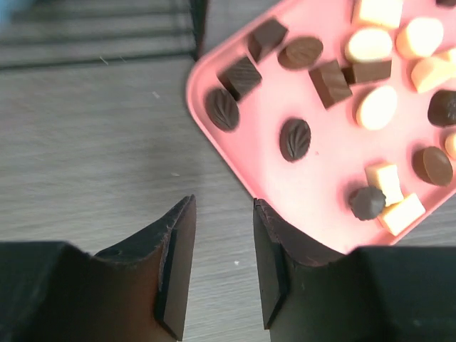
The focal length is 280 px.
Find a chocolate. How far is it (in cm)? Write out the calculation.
Position in the image: (295, 139)
Edges: (291, 162), (298, 119)
Apparent span = sqrt((298 - 291)**2 + (162 - 119)**2) = 44 px
Real span ~ 3.5 cm
Depth = focal length * real span / apparent span = 280 * 3.5 / 44 = 22.3 cm
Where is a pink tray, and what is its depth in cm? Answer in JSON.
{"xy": [320, 178], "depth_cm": 24.2}
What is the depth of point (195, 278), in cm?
23.2
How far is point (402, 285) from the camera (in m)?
0.03
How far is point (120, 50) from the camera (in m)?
0.21
